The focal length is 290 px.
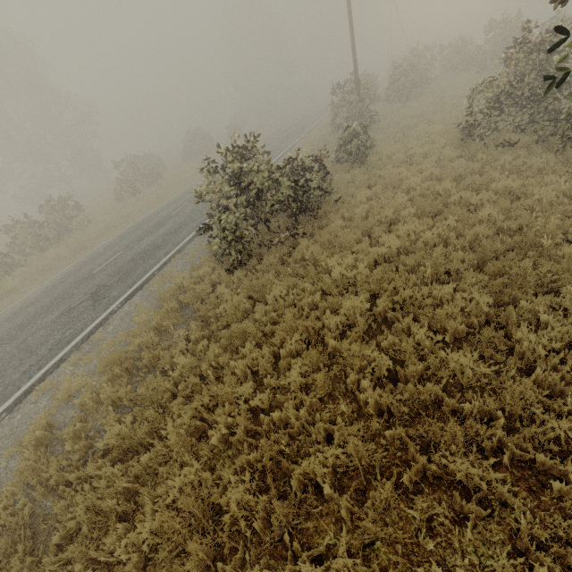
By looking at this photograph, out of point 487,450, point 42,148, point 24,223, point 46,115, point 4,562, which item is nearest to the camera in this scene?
point 487,450

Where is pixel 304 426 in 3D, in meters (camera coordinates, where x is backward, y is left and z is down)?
(-4.71, -0.30, 2.32)

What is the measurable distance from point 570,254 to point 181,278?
9611 millimetres

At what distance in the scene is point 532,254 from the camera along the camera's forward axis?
5938mm

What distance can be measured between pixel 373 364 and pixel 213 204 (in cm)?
614

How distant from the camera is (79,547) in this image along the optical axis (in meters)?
3.98

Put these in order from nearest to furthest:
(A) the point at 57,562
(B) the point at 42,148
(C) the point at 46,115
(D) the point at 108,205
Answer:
(A) the point at 57,562, (D) the point at 108,205, (C) the point at 46,115, (B) the point at 42,148

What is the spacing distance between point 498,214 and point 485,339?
3868 millimetres

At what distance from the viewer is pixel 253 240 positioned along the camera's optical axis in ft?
29.6

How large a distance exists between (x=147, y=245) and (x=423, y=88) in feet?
90.4

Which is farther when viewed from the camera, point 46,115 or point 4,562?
point 46,115

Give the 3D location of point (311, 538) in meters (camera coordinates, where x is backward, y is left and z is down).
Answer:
(-3.55, -0.32, 3.13)

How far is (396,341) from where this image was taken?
523 cm

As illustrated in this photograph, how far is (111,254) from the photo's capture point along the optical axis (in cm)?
1412

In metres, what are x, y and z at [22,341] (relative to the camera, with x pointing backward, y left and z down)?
(-9.30, 8.56, 1.82)

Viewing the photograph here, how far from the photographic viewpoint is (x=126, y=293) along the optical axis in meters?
10.2

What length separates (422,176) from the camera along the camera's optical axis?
1031cm

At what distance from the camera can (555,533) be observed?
2.99 metres

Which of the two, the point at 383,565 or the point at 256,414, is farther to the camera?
the point at 256,414

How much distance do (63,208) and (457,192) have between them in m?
24.6

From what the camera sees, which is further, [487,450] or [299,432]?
[299,432]

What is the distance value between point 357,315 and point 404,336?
3.11ft

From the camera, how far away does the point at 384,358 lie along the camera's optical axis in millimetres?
4668
